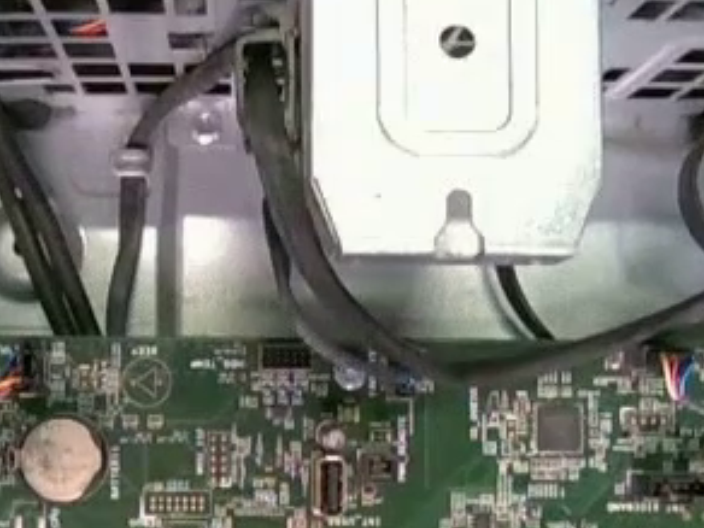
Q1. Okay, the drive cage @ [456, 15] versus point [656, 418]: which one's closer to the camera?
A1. drive cage @ [456, 15]

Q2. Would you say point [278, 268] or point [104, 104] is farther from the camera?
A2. point [104, 104]

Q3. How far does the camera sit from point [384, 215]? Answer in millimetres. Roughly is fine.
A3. 162

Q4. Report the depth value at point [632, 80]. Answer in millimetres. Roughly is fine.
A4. 249

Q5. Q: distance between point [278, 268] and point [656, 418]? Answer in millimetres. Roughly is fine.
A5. 116

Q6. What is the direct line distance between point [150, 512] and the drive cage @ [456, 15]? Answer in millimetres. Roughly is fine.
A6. 136

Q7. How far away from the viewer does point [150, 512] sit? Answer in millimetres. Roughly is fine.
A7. 228

